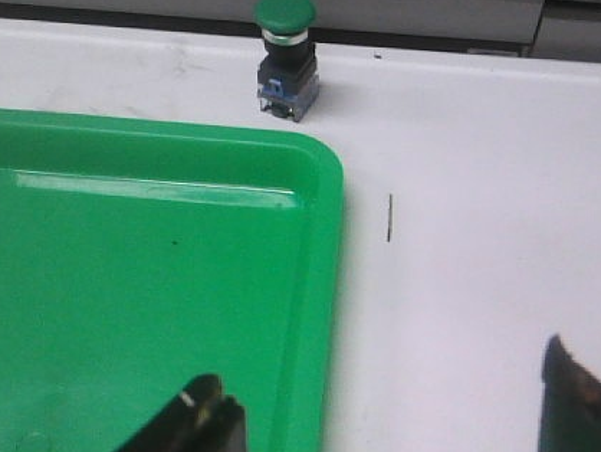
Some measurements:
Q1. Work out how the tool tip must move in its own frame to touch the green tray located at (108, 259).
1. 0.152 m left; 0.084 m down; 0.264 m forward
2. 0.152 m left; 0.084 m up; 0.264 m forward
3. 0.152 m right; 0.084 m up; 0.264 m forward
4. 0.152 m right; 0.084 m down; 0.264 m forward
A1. 1

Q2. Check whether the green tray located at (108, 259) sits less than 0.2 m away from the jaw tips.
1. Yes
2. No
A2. 2

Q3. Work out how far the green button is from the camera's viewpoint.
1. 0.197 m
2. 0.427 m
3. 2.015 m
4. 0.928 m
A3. 2

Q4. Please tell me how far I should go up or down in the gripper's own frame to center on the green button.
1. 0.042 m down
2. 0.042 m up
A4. 2

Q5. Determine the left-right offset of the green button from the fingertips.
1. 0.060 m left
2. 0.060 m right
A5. 1

